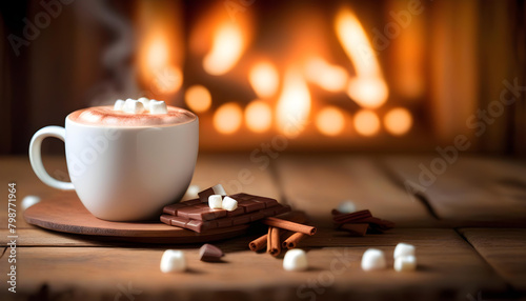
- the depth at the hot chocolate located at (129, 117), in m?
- 0.785 meters
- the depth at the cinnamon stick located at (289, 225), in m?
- 0.804 meters
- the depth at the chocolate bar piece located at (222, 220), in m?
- 0.793 meters
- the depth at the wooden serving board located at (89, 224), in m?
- 0.794 meters
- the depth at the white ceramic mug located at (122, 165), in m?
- 0.781 meters
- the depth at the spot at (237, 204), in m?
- 0.812 meters
